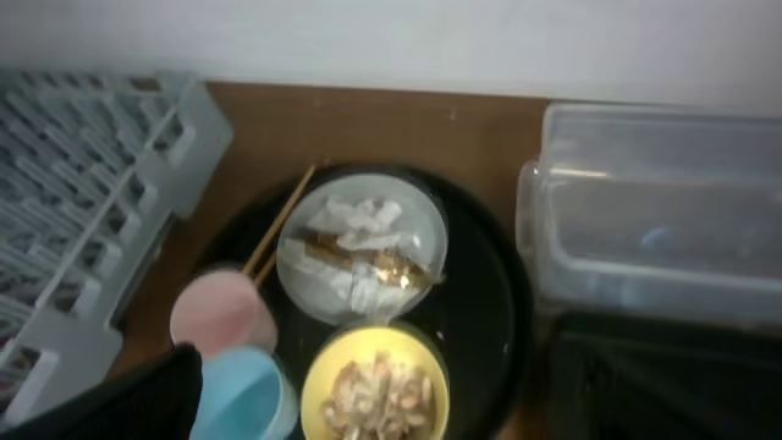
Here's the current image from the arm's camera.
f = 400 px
Centring the small pink cup at x=221, y=317 horizontally in the photo means moving it to the right.
For the black tray at x=471, y=317 to get to the small pink cup at x=221, y=317, it must be dragged across the image to the left.
Along the image's vertical axis, the black tray at x=471, y=317 is displaced from the small light blue cup at x=248, y=407 in this direction: up.
